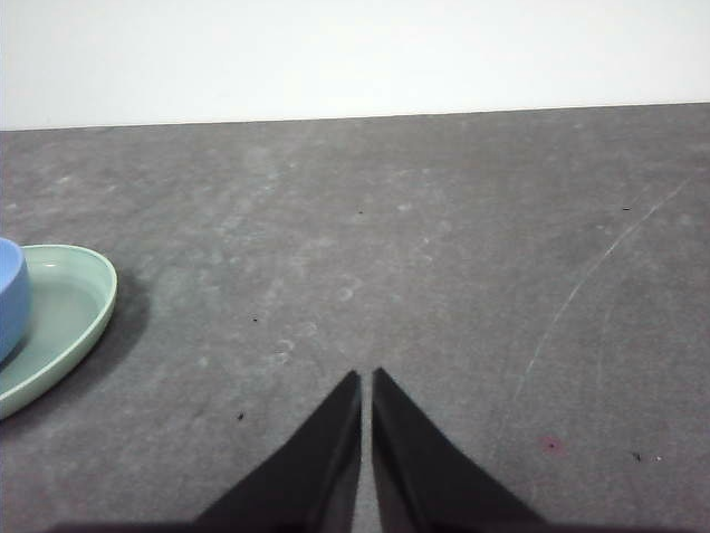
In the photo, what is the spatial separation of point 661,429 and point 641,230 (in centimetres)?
20.1

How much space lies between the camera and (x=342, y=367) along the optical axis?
298 millimetres

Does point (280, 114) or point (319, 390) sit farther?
point (280, 114)

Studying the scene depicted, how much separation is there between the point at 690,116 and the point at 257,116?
0.558m

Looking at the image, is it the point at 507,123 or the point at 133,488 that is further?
the point at 507,123

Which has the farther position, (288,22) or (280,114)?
(280,114)

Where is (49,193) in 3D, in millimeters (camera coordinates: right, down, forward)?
(-339, -81, 568)

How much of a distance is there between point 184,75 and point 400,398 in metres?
0.722

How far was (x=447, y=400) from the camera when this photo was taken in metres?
0.270

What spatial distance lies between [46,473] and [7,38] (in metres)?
0.719

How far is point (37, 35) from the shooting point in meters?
0.713

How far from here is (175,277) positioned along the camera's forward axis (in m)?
0.397

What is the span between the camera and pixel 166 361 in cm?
31.6

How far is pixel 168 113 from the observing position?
0.749m

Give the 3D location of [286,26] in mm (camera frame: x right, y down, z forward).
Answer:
(-89, -313, 659)

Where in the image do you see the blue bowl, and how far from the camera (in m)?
[7,302], 0.293 m

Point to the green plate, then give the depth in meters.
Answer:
[65,323], 0.348 meters

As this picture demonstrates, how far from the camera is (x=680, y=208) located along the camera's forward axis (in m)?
0.417

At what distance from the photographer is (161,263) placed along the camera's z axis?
0.418 m
